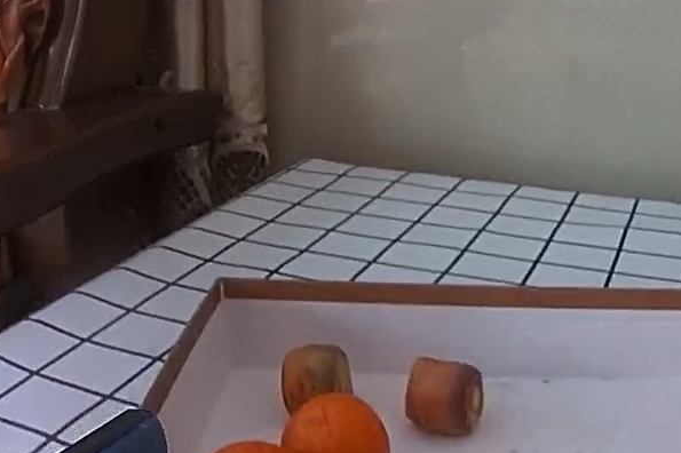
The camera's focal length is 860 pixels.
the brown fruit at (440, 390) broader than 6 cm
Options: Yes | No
No
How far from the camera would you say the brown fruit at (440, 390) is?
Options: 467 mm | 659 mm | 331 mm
331 mm
